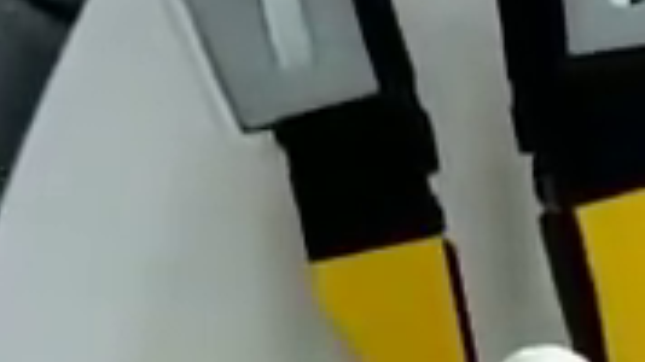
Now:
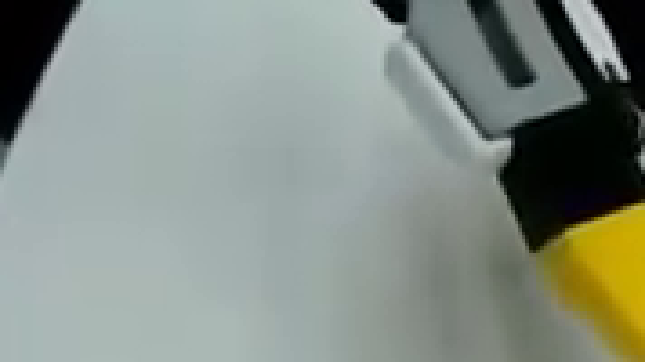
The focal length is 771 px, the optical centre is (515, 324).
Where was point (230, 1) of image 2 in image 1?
out of view
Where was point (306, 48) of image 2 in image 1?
out of view
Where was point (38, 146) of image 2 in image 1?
out of view
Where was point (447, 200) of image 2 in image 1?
out of view
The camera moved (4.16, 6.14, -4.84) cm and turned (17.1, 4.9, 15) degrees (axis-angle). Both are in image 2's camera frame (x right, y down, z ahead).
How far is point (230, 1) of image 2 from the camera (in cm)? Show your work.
In image 1: out of view, so can't triangulate
Depth ≈ 35.9 cm
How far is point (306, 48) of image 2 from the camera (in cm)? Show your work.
In image 1: out of view, so can't triangulate
Depth ≈ 32.3 cm
